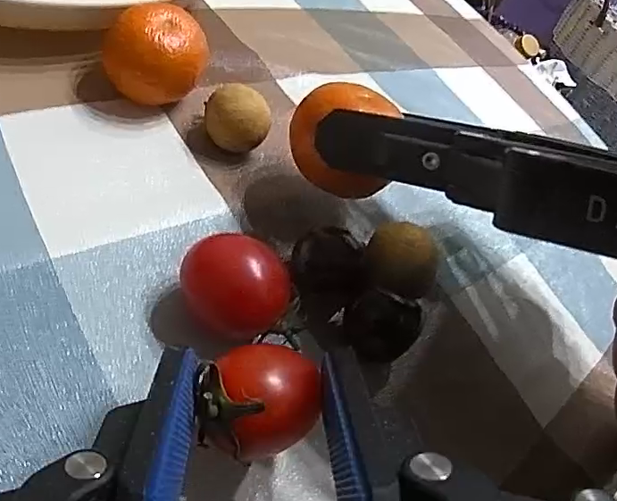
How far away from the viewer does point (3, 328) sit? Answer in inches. ~5.1 in
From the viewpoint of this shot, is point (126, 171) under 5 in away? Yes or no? no
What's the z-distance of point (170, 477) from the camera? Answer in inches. ~3.4 in
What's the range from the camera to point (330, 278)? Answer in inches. ~6.6 in
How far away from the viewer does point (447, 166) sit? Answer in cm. ~14.7 cm
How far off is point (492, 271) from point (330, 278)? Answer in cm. ~9.7 cm
